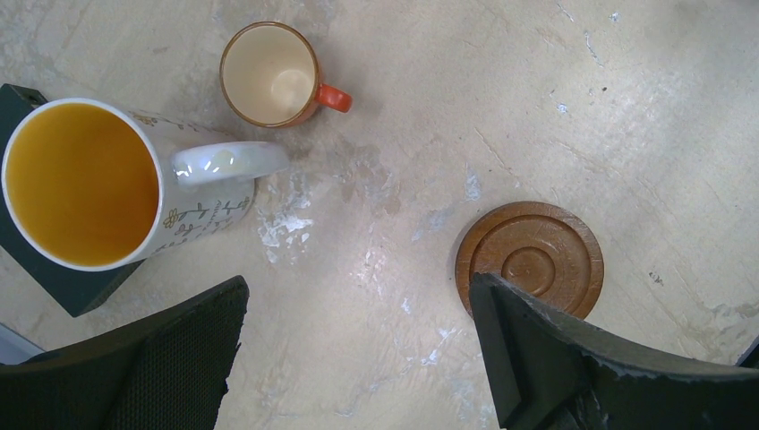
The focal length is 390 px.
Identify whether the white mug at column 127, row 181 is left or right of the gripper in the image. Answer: left
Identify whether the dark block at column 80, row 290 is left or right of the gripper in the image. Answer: left
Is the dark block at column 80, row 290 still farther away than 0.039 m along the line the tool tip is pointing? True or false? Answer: true
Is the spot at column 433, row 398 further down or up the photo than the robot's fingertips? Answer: down
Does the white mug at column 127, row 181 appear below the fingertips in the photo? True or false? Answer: false
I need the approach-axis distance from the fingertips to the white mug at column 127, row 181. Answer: 12 cm
